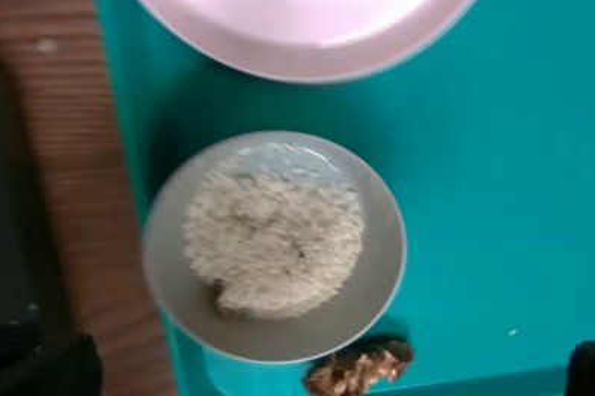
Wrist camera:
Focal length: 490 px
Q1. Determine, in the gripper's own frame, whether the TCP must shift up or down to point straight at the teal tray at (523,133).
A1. In the gripper frame, the vertical direction toward the teal tray at (523,133) is down.

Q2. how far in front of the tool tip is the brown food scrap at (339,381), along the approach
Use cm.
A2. Along the tool axis, the brown food scrap at (339,381) sits beyond the tool tip by 13.8cm.

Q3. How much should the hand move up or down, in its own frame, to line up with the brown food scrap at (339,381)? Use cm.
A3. The up/down offset of the brown food scrap at (339,381) from the tool axis, in the gripper frame, is 15.9cm down.

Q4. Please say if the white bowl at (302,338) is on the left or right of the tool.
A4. Measured against the claw, the white bowl at (302,338) lies left.

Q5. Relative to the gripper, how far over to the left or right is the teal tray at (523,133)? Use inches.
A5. The side-to-side move that centers the gripper on the teal tray at (523,133) is 4.2in right.

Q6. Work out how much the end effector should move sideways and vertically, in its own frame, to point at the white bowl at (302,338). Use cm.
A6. The sideways and vertical offset from the gripper's axis to the white bowl at (302,338) is 1.8cm left and 11.5cm down.

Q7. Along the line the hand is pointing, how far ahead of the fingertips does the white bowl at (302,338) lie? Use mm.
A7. The axial distance from the jaws to the white bowl at (302,338) is 128mm.

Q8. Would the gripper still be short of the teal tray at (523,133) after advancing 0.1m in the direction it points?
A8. yes

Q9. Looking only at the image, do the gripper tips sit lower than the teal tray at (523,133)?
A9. Yes.

